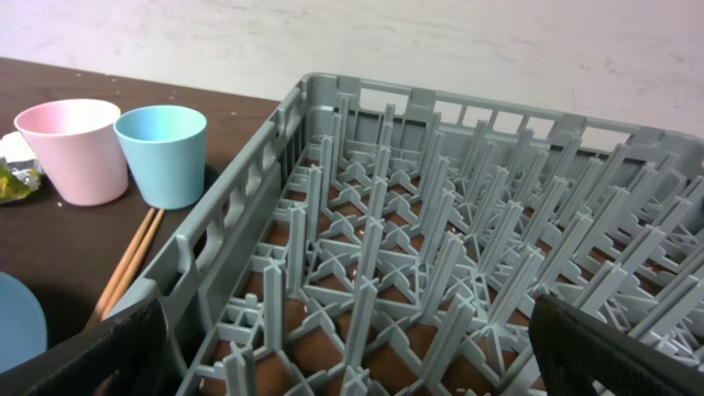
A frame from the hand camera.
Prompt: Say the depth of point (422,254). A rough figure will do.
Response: about 31 centimeters

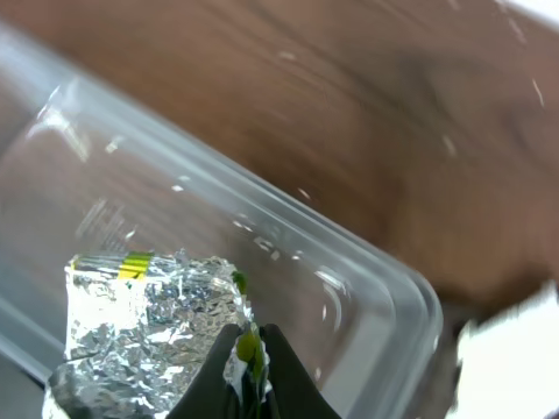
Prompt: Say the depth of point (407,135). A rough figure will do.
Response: about 31 centimeters

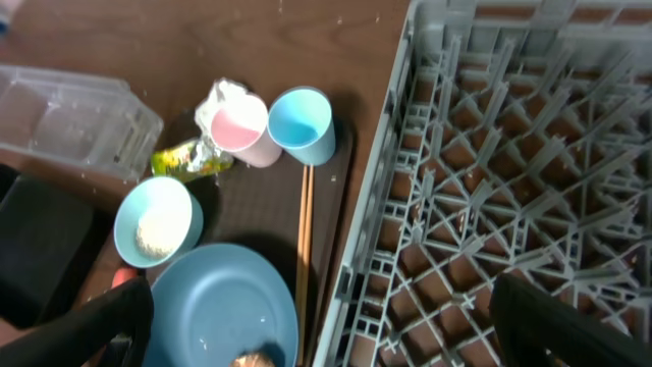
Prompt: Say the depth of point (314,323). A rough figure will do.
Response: about 38 centimeters

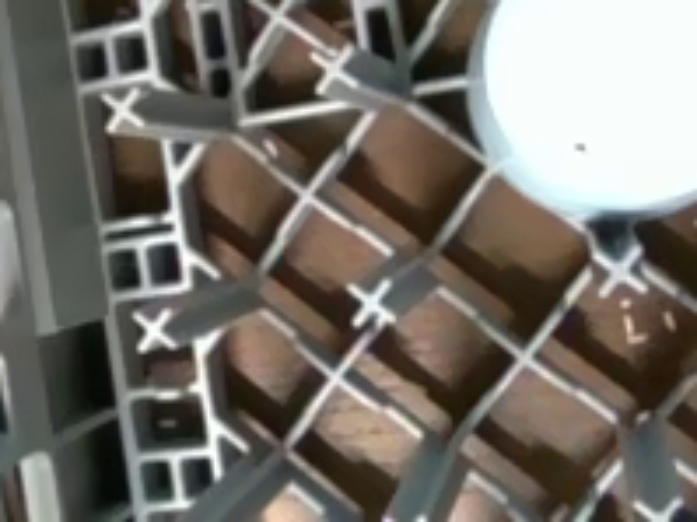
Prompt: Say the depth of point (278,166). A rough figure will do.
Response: about 34 centimeters

